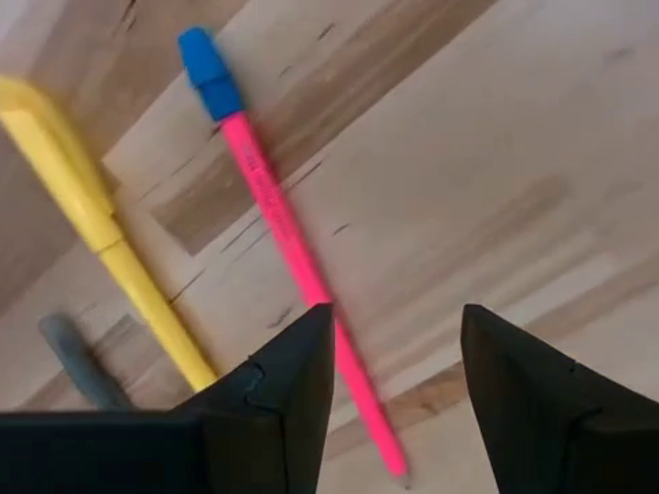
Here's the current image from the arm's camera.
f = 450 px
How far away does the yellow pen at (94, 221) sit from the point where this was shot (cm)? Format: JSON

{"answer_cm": 15.1}

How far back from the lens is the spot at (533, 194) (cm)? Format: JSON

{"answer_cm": 12.8}

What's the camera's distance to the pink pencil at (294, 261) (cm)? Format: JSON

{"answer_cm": 14.6}

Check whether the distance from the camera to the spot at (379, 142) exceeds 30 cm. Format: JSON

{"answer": false}

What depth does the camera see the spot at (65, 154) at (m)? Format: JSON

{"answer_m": 0.146}

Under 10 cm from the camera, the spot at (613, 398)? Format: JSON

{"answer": true}

